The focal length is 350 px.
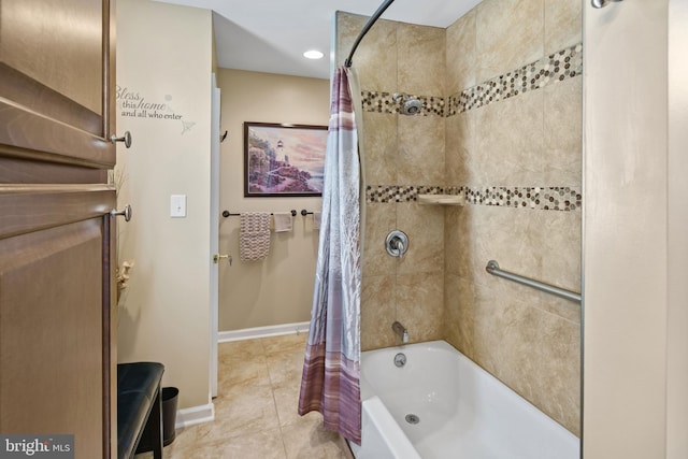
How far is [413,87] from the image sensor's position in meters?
2.18

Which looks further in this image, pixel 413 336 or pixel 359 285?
pixel 413 336

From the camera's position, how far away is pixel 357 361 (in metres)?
1.76

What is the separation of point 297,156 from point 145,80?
1573 millimetres

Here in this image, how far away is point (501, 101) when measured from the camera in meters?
1.78

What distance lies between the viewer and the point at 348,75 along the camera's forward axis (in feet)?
6.18

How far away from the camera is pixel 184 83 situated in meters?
2.04

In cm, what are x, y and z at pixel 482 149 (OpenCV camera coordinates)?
(77, -44, 193)

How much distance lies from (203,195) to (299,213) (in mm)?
1380

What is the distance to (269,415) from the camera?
7.27 ft

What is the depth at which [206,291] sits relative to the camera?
84.8 inches

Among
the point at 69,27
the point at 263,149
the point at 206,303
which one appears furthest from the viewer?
the point at 263,149

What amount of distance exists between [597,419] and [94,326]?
0.90 m

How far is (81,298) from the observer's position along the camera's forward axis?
60cm

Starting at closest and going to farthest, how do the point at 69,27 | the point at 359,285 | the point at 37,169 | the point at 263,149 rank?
the point at 37,169 < the point at 69,27 < the point at 359,285 < the point at 263,149

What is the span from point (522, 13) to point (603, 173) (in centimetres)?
151

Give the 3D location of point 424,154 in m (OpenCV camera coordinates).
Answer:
(0.51, -0.48, 2.21)

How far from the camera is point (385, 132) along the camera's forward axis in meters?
2.13

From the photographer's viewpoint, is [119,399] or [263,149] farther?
[263,149]

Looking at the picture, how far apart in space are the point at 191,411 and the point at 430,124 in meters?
2.32

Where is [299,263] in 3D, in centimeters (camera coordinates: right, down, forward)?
(-45, 34, 348)

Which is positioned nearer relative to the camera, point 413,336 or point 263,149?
point 413,336

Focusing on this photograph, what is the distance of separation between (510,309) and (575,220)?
1.89 ft
